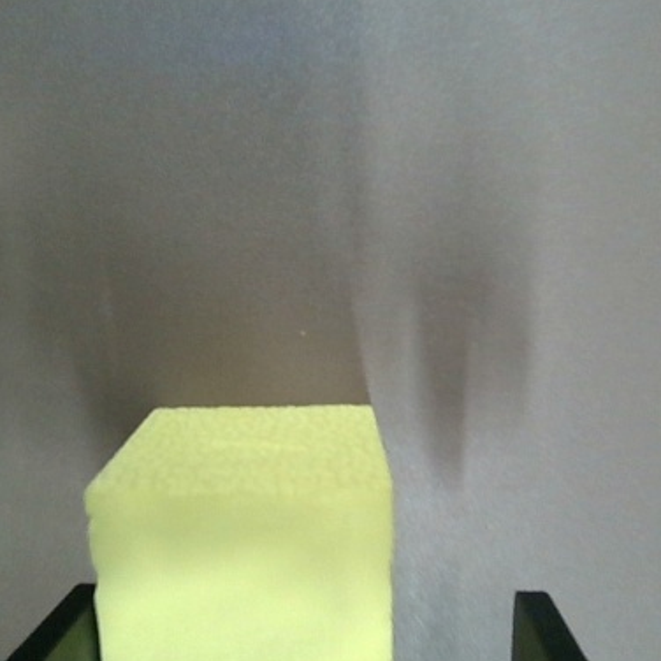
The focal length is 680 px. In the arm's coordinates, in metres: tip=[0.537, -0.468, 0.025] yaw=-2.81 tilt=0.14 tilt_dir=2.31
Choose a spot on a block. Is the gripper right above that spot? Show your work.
Block: pixel (243, 535)
Where the gripper would land: (314, 625)
Gap right in the image ≈ -0.011 m
Gap up in the image ≈ 0.040 m
Image right, in the arm's axes = (cos(yaw), sin(yaw)) = (cos(-2.81), sin(-2.81)) = (-0.946, -0.326)
Image up, in the arm's axes = (-sin(yaw), cos(yaw)) = (0.326, -0.946)
Move = gap right × image right + gap up × image up = -0.011 × (-0.946, -0.326) + 0.040 × (0.326, -0.946) = (0.023, -0.034) m
Goal = tip + move = (0.537, -0.468) + (0.023, -0.034) = (0.560, -0.502) m
Length of the move = √(0.023² + (-0.034)²) = 0.041 m
Lined up (within 0.02 m)? 0.041 ≥ 0.02, so no
